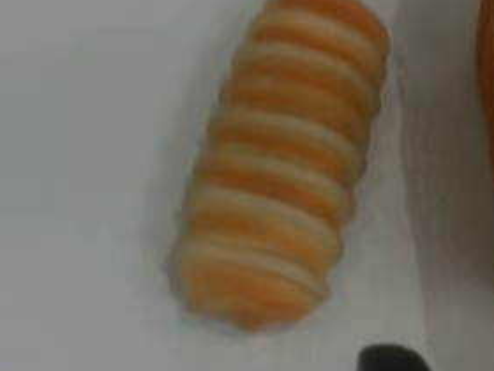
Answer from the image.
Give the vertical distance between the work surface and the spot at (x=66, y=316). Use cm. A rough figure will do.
approximately 0cm
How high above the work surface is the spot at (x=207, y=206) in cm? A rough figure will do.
approximately 3cm
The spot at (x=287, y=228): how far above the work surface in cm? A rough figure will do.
approximately 4cm
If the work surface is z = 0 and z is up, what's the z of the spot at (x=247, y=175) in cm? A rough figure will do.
approximately 4cm
